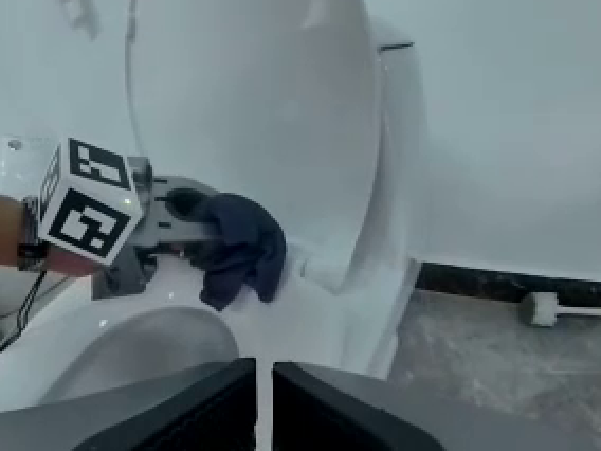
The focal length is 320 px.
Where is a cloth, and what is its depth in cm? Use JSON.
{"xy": [250, 248], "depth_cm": 30.7}
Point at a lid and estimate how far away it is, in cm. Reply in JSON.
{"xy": [250, 49], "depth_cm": 31.5}
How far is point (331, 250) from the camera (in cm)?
31.1
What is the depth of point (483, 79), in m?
0.455
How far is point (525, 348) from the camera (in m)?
0.533
